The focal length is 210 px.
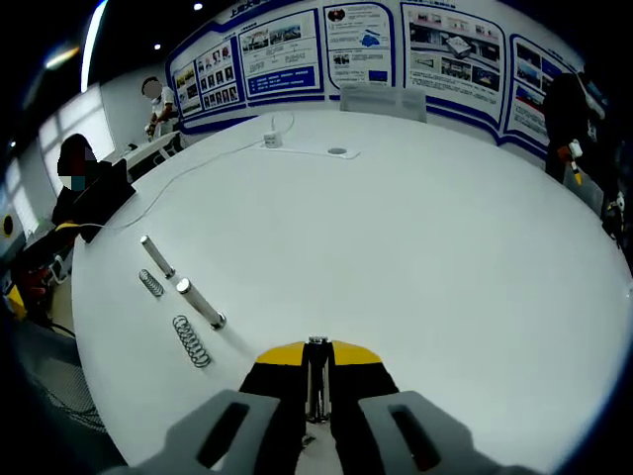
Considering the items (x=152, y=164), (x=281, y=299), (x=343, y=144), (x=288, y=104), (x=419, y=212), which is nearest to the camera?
(x=281, y=299)

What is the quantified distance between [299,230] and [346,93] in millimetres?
930

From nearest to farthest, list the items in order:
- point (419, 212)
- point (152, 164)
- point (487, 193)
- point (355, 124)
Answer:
point (419, 212)
point (487, 193)
point (355, 124)
point (152, 164)

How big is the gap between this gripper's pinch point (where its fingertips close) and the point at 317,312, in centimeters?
3.9

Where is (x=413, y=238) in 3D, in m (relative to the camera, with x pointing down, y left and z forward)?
(-0.007, -0.104, 0.215)

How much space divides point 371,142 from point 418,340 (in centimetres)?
45.7

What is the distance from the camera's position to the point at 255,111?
7.557ft

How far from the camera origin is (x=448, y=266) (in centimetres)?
18.3

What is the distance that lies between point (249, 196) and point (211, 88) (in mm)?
3472

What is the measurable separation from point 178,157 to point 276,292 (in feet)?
2.369

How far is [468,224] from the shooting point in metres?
0.228

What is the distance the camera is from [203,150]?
1.864 feet

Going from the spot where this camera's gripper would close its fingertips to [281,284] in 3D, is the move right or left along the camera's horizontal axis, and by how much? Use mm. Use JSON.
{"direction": "left", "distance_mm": 39}

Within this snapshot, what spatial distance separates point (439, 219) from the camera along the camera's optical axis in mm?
237

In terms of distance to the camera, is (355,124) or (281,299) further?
(355,124)

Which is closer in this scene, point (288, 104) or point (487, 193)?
point (487, 193)

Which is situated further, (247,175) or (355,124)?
(355,124)

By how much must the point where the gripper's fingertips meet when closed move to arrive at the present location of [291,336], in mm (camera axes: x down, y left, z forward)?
(9, 26, 23)

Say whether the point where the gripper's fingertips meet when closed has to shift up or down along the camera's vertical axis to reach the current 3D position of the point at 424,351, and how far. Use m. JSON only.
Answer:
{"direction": "down", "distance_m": 0.019}

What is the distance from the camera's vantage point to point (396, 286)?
0.175 m

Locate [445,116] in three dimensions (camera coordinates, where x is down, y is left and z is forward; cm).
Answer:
(-116.3, -113.0, 136.1)

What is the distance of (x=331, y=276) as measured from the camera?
188 millimetres

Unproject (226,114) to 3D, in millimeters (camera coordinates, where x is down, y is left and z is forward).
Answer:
(-2036, 1464, 2537)

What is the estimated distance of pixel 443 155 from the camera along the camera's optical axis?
0.406 metres

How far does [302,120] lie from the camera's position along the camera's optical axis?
2.342 ft

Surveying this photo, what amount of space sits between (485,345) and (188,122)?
4.759m

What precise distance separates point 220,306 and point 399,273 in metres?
0.169
